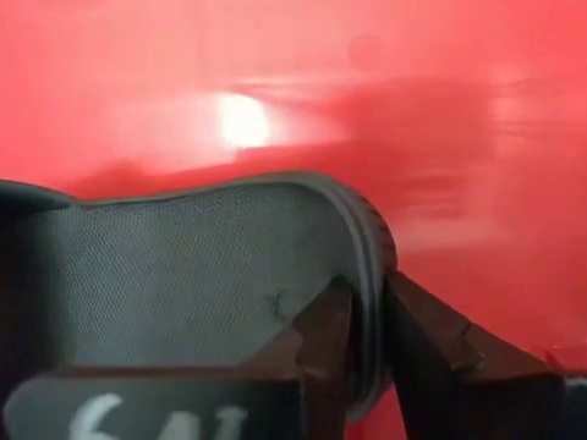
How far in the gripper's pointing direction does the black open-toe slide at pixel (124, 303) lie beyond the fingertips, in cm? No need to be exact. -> Estimated 5 centimetres.
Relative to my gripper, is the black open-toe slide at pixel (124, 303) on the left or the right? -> Left, that's it.
